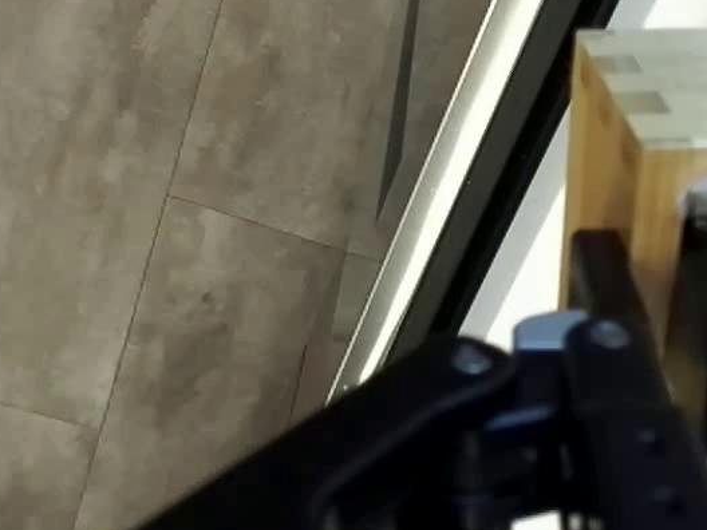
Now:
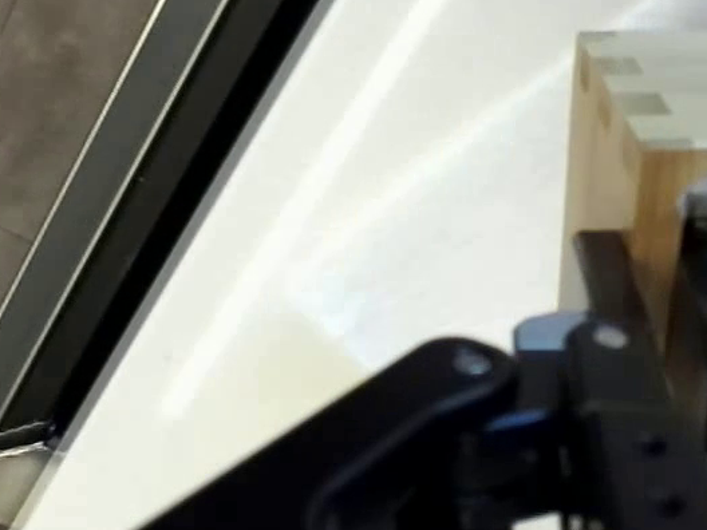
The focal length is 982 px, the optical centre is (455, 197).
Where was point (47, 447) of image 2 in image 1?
hidden
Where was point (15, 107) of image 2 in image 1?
[231, 108]
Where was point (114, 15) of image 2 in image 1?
[305, 10]
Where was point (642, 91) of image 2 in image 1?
moved
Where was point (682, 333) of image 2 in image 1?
on the gripper
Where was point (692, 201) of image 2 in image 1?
moved
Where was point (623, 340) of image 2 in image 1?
on the gripper
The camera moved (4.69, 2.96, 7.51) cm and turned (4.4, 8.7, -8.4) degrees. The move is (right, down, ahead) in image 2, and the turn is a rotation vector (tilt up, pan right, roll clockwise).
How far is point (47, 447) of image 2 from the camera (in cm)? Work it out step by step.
Same point in image 1: hidden, so can't triangulate
Depth ≈ 36.9 cm
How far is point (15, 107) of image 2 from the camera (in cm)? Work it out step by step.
Same point in image 1: (231, 108)
Lens distortion: small
Without the rotation = (231, 108) rotated by (-4.4, -8.7, 8.4) degrees = (80, 137)
Shift in x = 80 - 15 = 65 px
Pixels from centre = 80 - 455 = -375 px
Depth = (focal length · move right - pixels from centre · move ahead) / shift = (982 · 4.69 - (-375) · 7.51) / 65 = (4605.58 - (-2816.25)) / 65 = 7421.83 / 65 = 114.2 cm
